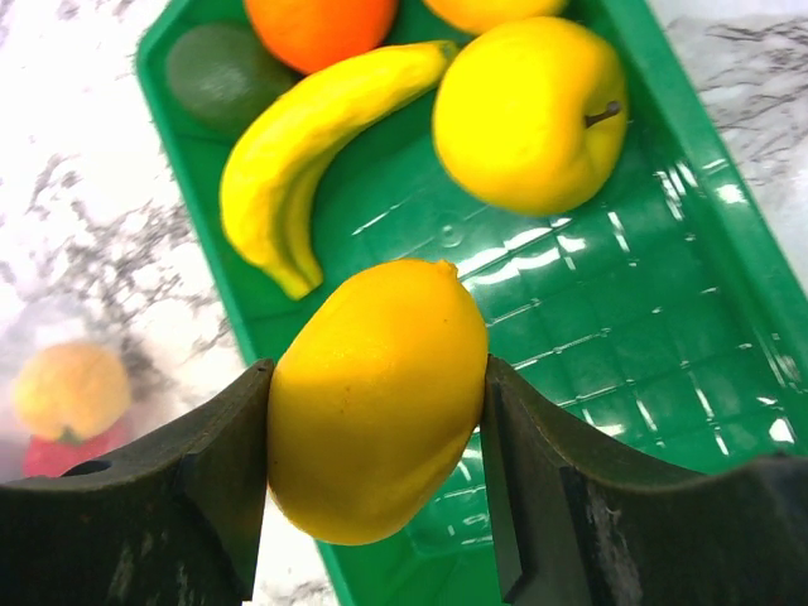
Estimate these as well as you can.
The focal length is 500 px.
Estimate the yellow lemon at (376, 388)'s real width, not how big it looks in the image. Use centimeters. 5.3
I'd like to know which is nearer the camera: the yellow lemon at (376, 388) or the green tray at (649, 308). yellow lemon
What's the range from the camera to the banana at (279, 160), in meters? 0.244
